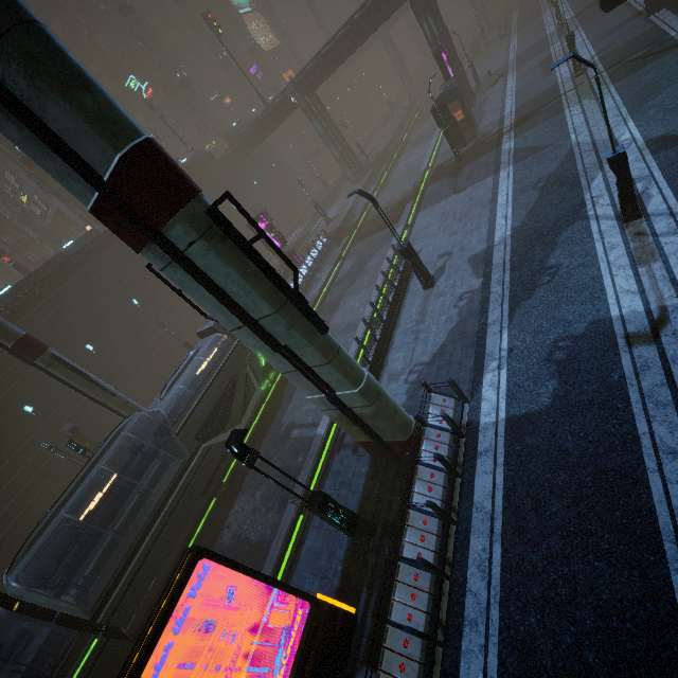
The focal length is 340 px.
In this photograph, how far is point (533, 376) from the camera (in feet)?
32.6

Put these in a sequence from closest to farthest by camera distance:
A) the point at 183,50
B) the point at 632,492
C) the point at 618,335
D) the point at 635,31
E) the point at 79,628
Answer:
1. the point at 632,492
2. the point at 618,335
3. the point at 79,628
4. the point at 635,31
5. the point at 183,50

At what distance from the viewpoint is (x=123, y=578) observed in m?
12.8

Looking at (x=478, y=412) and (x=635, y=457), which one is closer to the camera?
(x=635, y=457)

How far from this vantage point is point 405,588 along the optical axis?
770cm

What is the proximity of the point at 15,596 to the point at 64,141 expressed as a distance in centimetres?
1595

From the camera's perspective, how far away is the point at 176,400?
18016 mm

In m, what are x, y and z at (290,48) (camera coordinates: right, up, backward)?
(-9.46, 57.10, -66.56)

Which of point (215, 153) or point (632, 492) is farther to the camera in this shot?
point (215, 153)

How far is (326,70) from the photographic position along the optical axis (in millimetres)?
33312

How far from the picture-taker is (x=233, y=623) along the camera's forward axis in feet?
39.3

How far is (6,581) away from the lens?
22547mm

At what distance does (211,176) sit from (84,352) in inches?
989

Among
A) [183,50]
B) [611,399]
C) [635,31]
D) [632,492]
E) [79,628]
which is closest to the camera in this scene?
[632,492]

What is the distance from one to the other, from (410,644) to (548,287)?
36.3 ft

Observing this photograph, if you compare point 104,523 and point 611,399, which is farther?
point 104,523

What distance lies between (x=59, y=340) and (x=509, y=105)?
40063mm

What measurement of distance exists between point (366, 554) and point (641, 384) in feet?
27.1

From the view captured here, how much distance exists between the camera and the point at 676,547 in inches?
237

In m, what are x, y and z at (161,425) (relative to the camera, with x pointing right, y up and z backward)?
(-9.01, -4.39, -17.22)

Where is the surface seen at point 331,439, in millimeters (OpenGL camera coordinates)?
(-349, -4400, -14898)

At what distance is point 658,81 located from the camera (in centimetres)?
1600

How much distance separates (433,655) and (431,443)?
4561 millimetres
